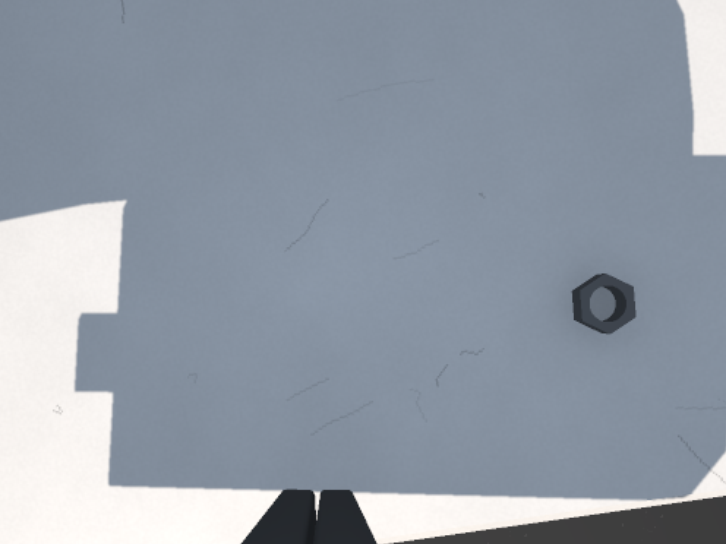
Does the surface at <578, 57> sit beyond the 50 millimeters mark from the camera?
A. No
B. Yes
=> B. Yes
What's the camera's distance to the nut near <621, 306>?
A. 107 millimeters
B. 165 millimeters
=> A. 107 millimeters
What is the distance between the camera and the surface at <318, 168>?
A. 479 millimeters
B. 114 millimeters
C. 234 millimeters
=> B. 114 millimeters
